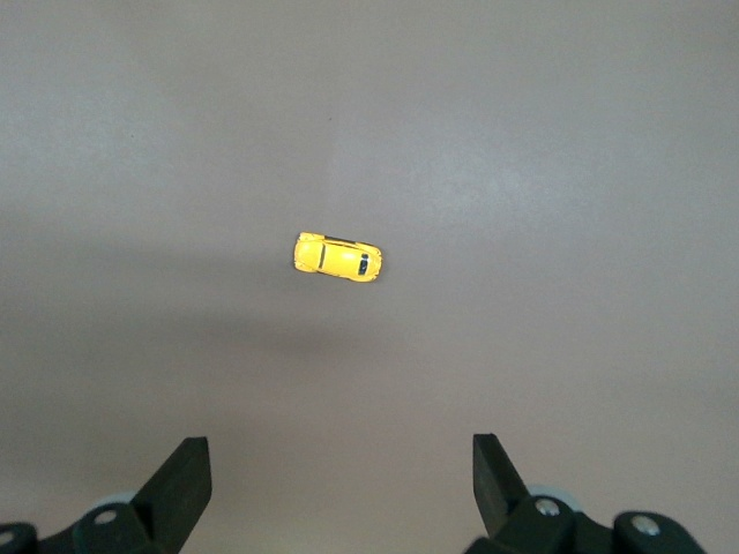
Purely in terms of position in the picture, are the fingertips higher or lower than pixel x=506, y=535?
higher
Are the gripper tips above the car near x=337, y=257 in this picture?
no
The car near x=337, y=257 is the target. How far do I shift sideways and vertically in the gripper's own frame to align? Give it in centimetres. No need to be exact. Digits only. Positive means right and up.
(-3, 4)
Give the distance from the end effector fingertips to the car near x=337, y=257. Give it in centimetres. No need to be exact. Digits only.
37
